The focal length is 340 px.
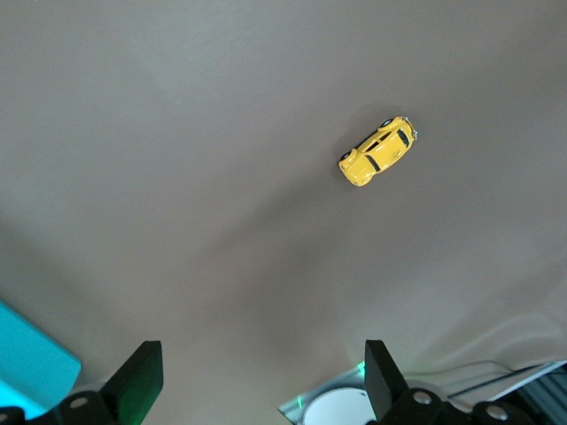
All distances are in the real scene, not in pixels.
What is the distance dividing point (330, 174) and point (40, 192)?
1.271 feet

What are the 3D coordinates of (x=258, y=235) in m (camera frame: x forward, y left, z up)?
(0.502, 0.041, -0.029)

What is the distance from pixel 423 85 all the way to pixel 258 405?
60.0 centimetres

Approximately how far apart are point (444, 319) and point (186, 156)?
507 millimetres

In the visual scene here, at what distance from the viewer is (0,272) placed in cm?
48.1

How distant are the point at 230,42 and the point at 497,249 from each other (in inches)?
20.08

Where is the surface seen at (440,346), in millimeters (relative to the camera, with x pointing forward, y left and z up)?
(624, -283, -239)

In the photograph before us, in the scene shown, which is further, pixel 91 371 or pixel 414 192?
pixel 91 371

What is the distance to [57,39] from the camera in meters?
0.39

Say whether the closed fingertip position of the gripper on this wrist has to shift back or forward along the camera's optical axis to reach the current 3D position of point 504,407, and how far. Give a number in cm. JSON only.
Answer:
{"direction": "back", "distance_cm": 6.9}

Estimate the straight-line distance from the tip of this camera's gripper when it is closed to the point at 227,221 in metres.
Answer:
0.34

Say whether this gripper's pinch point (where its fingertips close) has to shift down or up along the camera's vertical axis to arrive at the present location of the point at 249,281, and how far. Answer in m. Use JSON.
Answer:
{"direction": "down", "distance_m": 0.037}

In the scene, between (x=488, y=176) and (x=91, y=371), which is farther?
(x=91, y=371)

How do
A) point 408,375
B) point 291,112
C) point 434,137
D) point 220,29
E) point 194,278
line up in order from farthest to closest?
point 408,375, point 194,278, point 434,137, point 291,112, point 220,29

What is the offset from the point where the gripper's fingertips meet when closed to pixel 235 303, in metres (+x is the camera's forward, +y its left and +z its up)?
(0.377, 0.070, -0.075)

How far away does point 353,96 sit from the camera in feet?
1.46

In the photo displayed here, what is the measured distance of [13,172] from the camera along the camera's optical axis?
434mm

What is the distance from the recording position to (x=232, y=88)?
0.42 metres

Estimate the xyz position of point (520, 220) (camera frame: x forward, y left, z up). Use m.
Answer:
(0.541, -0.372, -0.006)

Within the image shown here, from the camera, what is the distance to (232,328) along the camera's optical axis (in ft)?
1.83

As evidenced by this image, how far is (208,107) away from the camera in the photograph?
431mm

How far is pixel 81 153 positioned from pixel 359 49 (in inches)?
14.71

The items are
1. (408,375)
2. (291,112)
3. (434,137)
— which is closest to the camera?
(291,112)

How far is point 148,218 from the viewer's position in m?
0.47

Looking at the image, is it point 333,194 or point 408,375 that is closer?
point 333,194

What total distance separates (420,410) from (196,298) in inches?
18.66

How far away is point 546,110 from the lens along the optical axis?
0.48m
